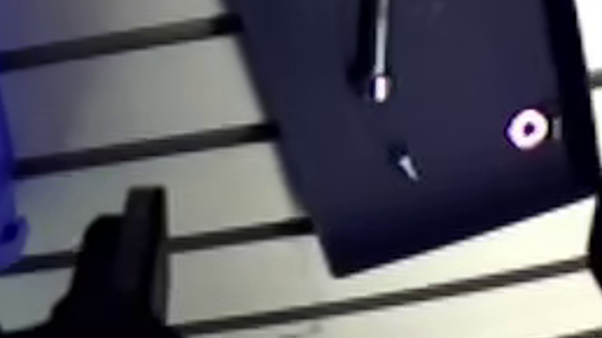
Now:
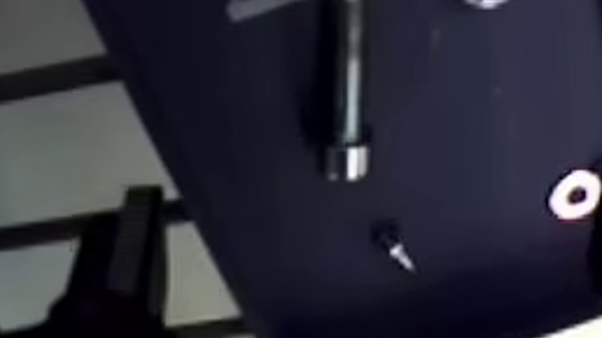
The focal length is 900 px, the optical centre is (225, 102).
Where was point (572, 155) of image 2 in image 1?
[524, 99]
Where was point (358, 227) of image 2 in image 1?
[380, 146]
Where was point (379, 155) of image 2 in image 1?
[397, 84]
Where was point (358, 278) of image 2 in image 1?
[382, 186]
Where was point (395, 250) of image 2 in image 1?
[404, 162]
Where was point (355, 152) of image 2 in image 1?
[382, 80]
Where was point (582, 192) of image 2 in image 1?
[532, 126]
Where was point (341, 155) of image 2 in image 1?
[372, 82]
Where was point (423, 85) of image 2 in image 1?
[425, 43]
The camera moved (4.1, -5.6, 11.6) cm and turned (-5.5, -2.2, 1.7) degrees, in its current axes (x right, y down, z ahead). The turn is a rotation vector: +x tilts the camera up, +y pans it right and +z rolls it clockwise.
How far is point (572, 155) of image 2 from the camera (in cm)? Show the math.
Match in image 1: (524, 99)
Lens distortion: too large to triangulate
Estimated depth ≈ 24.5 cm
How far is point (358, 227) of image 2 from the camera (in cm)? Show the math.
Match in image 1: (380, 146)
Lens distortion: small
With the camera's turn undone = (380, 146) rotated by (5.5, 2.2, -1.7) degrees = (416, 54)
Shift in y = 54 - 227 = -173 px
Pixels from centre = 54 - 102 = -48 px
Depth = (focal length × move down - pixels from centre × move ahead) / shift = (900 × (-5.6) - (-48) × 11.6) / (-173) = (-5040 - (-556.8)) / (-173) = -4483.2 / (-173) = 25.9 cm
